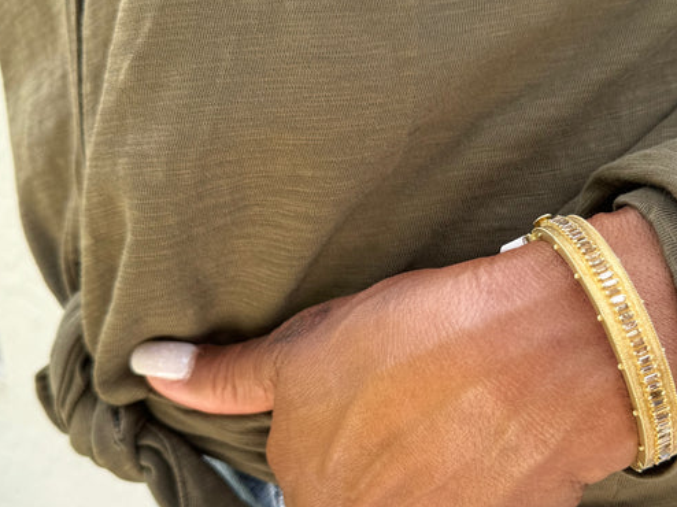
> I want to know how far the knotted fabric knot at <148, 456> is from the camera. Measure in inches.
roughly 16.7 in
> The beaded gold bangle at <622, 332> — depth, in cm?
roughly 32.7 cm
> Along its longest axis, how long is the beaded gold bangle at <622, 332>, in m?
roughly 0.059 m
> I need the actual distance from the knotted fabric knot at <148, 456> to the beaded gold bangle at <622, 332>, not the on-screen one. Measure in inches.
roughly 6.5 in
